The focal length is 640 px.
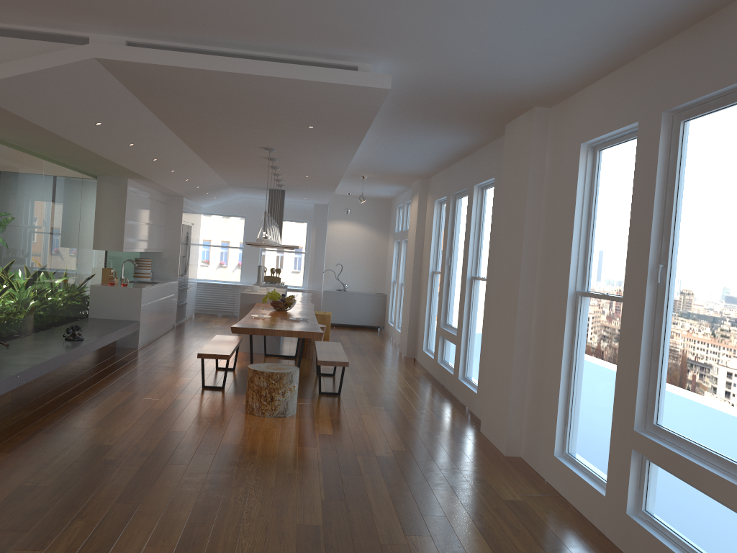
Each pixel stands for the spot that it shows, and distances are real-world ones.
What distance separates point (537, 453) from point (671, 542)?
5.24 feet

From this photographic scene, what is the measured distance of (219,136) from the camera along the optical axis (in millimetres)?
6224

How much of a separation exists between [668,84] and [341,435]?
3.45 m

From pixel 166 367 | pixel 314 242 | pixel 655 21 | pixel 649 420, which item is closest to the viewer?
pixel 655 21

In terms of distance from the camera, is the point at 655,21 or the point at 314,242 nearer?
the point at 655,21

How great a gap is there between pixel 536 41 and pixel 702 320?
67.0 inches

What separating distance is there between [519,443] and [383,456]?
3.59ft

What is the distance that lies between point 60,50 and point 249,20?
1.22 meters

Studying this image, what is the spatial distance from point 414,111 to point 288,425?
112 inches

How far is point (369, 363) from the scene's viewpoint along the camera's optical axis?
886 cm

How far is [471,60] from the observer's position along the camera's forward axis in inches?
153

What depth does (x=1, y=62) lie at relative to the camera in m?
3.89

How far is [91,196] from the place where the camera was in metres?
8.32

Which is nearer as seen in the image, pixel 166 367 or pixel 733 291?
pixel 733 291

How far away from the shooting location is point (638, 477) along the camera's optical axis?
11.1ft

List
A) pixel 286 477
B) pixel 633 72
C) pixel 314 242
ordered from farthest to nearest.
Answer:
1. pixel 314 242
2. pixel 286 477
3. pixel 633 72

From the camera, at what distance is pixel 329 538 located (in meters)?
3.29

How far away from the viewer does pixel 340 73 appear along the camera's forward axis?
3979mm

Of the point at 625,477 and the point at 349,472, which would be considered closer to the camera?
the point at 625,477

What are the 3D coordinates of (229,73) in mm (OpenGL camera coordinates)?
(-858, 1254, -3952)

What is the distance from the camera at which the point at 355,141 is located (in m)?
5.93

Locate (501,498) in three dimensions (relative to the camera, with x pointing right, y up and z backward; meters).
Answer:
(0.84, -1.41, -4.05)

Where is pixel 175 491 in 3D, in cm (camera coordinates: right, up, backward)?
(-114, -126, -375)
